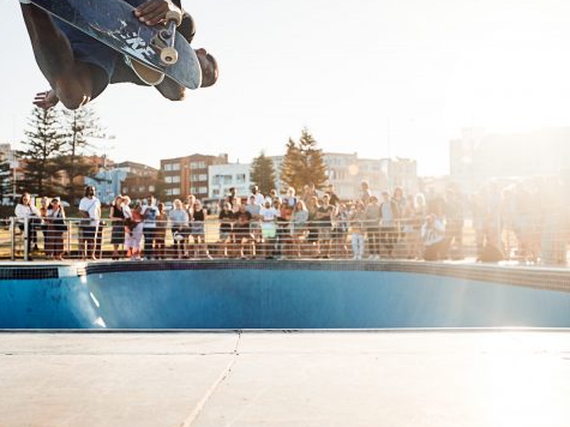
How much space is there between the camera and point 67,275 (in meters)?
7.82

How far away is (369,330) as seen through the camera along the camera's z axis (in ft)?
12.3

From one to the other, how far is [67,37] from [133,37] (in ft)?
2.25

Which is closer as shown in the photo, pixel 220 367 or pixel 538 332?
pixel 220 367

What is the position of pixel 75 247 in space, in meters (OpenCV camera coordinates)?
(-4.75, 0.77, 12.74)

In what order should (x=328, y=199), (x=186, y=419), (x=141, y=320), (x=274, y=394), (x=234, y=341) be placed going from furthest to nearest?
(x=328, y=199), (x=141, y=320), (x=234, y=341), (x=274, y=394), (x=186, y=419)

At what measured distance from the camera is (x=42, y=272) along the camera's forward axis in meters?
7.53

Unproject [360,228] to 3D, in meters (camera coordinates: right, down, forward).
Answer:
(1.67, 0.34, 13.13)

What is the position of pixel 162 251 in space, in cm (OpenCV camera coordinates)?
(-282, 87, 1309)

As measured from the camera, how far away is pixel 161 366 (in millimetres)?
2526

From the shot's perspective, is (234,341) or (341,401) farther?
(234,341)

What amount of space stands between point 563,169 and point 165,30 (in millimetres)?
6955

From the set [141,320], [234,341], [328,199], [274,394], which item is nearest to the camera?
[274,394]

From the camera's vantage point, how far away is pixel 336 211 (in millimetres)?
14273

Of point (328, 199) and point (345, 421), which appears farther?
point (328, 199)

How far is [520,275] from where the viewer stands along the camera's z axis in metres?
7.31

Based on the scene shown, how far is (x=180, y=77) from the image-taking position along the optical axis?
599 cm

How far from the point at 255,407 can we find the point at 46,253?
1170 cm

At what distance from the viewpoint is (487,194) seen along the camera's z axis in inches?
441

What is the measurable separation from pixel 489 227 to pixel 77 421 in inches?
412

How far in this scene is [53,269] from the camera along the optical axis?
7654mm

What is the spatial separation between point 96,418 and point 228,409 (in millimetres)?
411

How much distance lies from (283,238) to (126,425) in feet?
39.0
